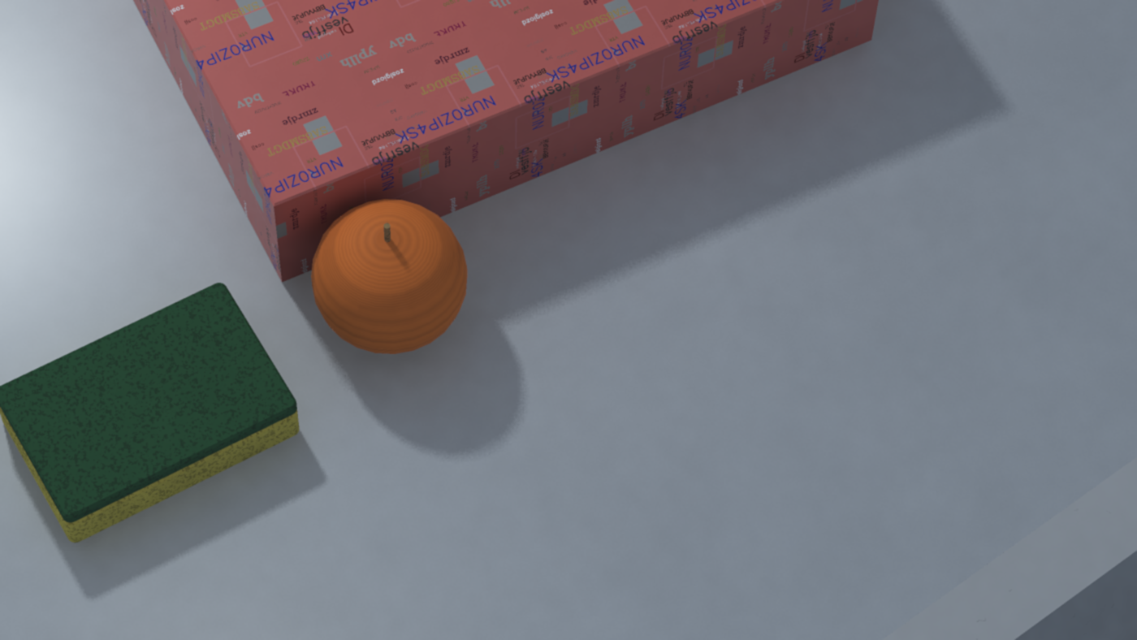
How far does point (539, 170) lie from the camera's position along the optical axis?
52.38 inches

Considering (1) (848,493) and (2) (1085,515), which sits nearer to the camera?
(2) (1085,515)

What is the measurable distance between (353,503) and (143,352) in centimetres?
10.0

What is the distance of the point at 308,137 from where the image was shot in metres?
1.272

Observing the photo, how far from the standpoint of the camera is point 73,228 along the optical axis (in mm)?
1319

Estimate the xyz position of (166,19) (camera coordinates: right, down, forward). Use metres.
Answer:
(-0.162, -0.121, 1.315)

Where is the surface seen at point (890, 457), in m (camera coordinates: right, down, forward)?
(0.126, 0.054, 1.275)

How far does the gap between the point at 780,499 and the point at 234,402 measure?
21.4 centimetres

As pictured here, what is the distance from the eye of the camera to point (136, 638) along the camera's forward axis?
4.034ft

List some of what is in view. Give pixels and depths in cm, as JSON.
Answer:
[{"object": "sponge", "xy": [148, 412], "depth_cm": 125.0}]

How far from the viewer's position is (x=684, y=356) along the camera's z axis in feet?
4.249

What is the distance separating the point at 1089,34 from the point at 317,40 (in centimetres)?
33.0

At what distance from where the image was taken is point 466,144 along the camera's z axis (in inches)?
50.67

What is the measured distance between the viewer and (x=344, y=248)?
4.119ft

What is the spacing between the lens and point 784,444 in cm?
127.6

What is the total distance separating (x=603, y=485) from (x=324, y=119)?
0.180 metres

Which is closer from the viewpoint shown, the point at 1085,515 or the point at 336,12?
the point at 1085,515
